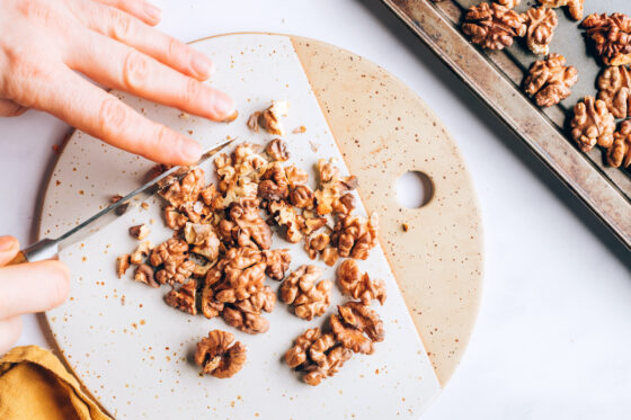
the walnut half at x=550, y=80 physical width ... 2.8 cm
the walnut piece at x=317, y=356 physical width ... 3.3 cm
